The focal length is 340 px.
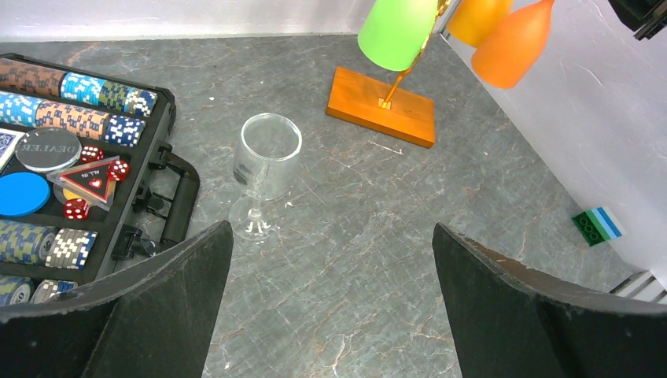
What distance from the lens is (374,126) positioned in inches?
24.46

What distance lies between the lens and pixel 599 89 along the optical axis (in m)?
0.665

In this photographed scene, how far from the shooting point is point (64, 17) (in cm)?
52.6

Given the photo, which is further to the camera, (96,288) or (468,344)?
(468,344)

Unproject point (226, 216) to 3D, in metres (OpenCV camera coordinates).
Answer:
(-0.153, 0.035, 0.460)

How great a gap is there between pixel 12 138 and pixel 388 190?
0.489m

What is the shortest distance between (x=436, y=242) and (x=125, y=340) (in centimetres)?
11.4

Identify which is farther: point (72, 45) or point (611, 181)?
point (611, 181)

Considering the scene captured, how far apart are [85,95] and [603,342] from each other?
533mm

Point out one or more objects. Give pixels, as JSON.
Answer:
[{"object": "clear wine glass", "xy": [263, 168]}]

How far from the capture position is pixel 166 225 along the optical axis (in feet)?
1.335

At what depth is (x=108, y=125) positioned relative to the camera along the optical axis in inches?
15.92

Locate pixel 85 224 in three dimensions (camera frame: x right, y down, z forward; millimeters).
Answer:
(-266, 36, 353)

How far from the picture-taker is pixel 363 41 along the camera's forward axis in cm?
43.6

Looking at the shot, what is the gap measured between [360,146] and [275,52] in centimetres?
25.8

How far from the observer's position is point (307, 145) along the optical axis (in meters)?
0.566

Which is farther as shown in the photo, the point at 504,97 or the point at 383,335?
the point at 504,97

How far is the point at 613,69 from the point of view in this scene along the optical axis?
0.638m
